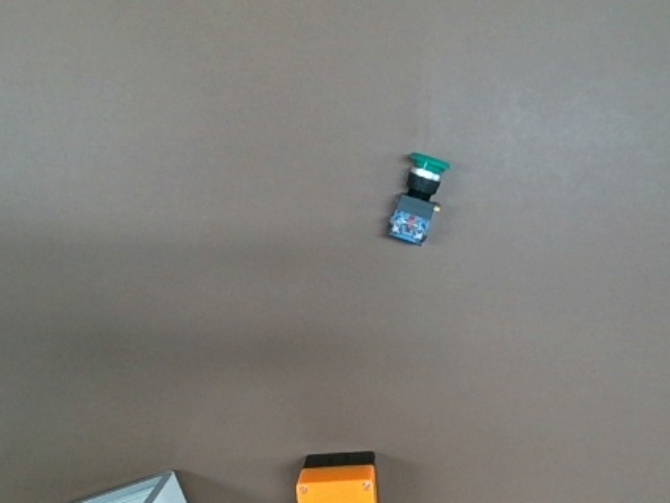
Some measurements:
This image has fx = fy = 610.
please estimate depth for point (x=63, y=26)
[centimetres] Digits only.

59.3

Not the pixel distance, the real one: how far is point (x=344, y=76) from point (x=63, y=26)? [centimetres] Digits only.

26.2

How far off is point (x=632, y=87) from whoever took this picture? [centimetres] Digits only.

54.2

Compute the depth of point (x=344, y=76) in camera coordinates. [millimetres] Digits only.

569

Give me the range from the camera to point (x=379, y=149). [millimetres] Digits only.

573

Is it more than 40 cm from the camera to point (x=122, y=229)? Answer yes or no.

yes

